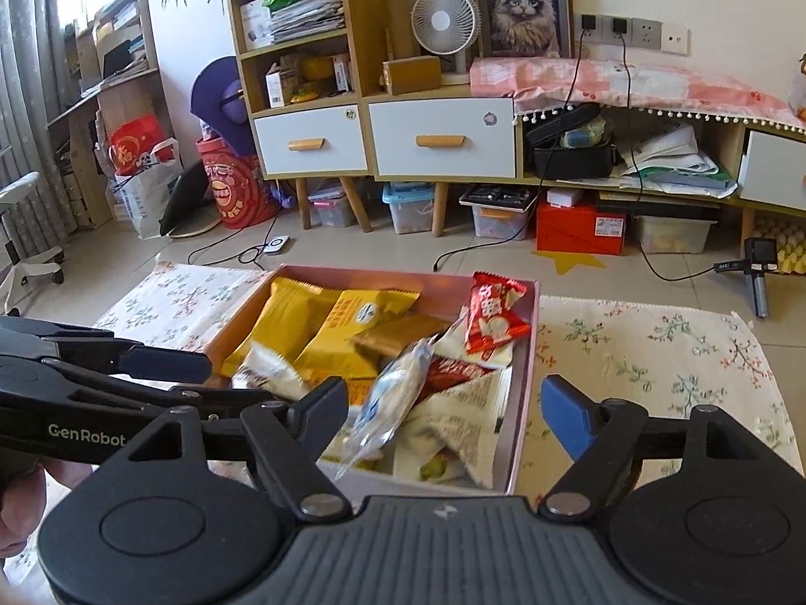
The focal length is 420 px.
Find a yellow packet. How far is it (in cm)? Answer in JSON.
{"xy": [296, 308], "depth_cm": 33.2}
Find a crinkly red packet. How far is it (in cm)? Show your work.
Pixel: (495, 326)
Endpoints: (469, 311), (520, 318)
Size in pixels = sqrt((520 - 469)^2 + (318 - 311)^2) = 51 px
Real size ≈ 3.8 cm
Depth = focal length * real size / size in pixels = 420 * 3.8 / 51 = 31.3 cm
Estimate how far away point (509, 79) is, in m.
0.850
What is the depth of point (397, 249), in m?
1.132
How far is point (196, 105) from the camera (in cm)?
104.0
